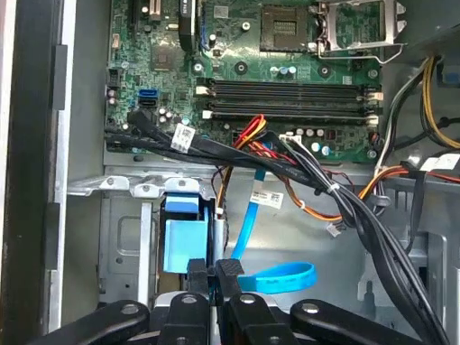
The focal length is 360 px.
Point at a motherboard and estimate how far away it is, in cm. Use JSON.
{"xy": [243, 18], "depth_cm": 32.6}
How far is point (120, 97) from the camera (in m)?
0.324
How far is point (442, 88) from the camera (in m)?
0.328
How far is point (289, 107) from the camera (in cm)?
31.2
